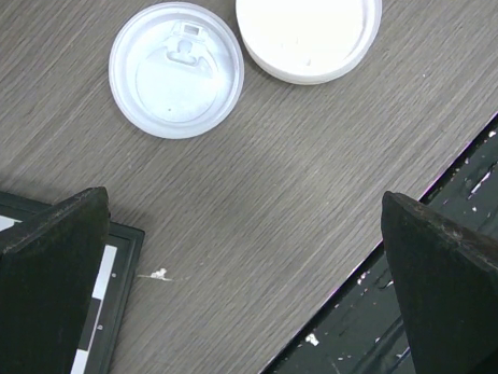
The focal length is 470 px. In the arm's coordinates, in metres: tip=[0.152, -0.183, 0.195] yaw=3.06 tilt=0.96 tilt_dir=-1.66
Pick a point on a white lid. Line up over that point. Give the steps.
White lid: at (176, 69)
Going straight down, the gripper lands at: (244, 188)
Offset right in the picture: about -0.048 m
Offset up in the picture: about 0.083 m
Picture right, in the arm's axes = (cos(yaw), sin(yaw)) = (cos(3.06), sin(3.06)) = (-0.997, 0.082)
Picture up, in the arm's axes = (-sin(yaw), cos(yaw)) = (-0.082, -0.997)
Move = offset right * picture right + offset up * picture up = -0.048 * (-0.997, 0.082) + 0.083 * (-0.082, -0.997) = (0.041, -0.087) m
Goal = tip + move = (0.152, -0.183) + (0.041, -0.087) = (0.193, -0.270) m
Length of the move = sqrt(0.041^2 + (-0.087)^2) = 0.096 m
Lined up before moving (within 0.02 m)? 0.096 >= 0.02, so no
